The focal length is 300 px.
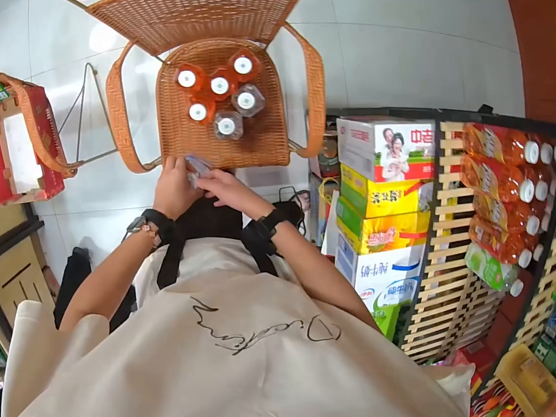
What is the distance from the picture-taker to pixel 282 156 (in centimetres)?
92.9

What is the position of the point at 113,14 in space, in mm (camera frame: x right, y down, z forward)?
(-294, -377, 411)

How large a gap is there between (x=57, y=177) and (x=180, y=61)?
58.3 cm

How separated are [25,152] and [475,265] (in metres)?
1.556

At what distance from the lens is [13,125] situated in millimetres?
739

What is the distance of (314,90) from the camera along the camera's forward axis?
0.677 m

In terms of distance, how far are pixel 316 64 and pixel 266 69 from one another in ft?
0.715

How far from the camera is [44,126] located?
731 mm

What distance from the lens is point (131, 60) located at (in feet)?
3.507

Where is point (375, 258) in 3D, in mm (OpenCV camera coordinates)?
(291, 146, 832)

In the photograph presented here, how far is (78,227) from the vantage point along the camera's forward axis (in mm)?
1316

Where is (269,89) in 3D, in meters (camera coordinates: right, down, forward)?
(-0.015, -0.355, 0.840)

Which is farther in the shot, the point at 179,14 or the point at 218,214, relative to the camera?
the point at 218,214

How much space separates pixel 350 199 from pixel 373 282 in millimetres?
265

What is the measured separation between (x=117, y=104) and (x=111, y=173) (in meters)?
0.975

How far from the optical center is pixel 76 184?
4.317ft

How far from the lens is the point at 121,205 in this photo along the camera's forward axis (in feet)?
4.666

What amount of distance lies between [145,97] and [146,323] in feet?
4.076

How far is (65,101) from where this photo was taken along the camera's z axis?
41.06 inches
